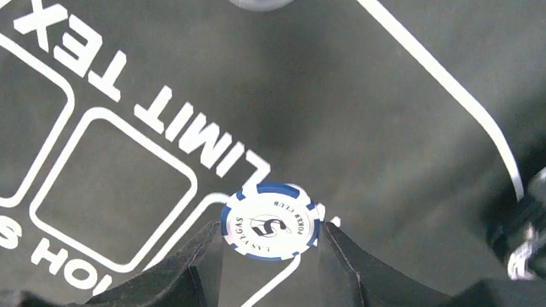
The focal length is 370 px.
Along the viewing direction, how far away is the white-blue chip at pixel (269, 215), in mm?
147 mm, roughly.
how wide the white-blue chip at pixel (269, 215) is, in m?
My estimate is 0.04 m.
